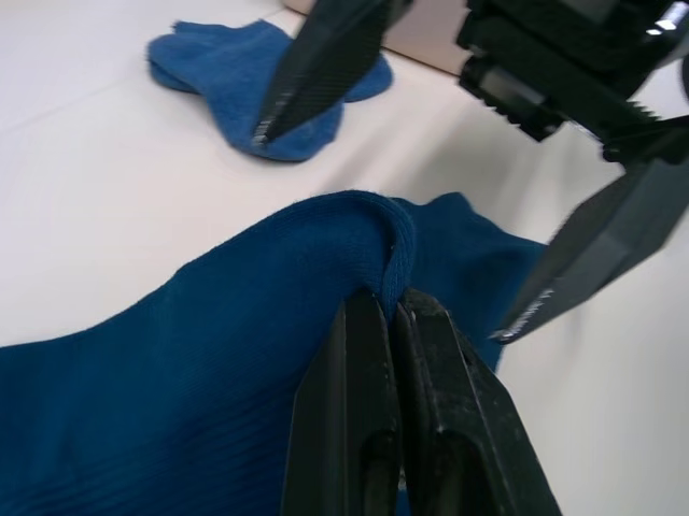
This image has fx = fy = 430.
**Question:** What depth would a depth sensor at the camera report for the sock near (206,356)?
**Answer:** about 10.5 centimeters

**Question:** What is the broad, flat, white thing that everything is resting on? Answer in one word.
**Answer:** Table

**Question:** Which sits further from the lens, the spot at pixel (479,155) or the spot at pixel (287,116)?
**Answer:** the spot at pixel (479,155)

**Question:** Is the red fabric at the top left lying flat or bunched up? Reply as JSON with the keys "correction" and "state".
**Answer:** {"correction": "The fabric at the top left is blue, not red.", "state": "bunched up"}

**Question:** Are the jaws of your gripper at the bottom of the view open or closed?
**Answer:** My gripper's jaws at the bottom are closed on the fabric.

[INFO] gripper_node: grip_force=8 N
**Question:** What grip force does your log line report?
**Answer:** The log line reports a grip force of 8 N.

